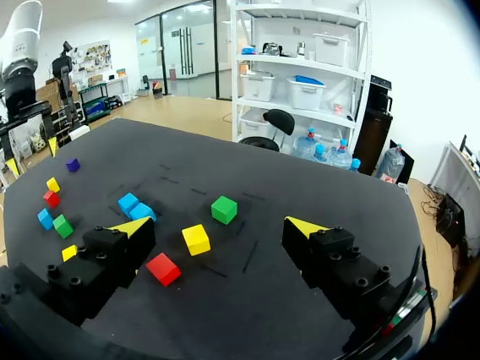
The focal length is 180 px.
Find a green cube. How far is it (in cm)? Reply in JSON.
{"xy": [224, 210], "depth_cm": 26.4}
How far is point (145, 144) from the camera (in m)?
0.507
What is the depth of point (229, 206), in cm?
27.1
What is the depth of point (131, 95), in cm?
384.1
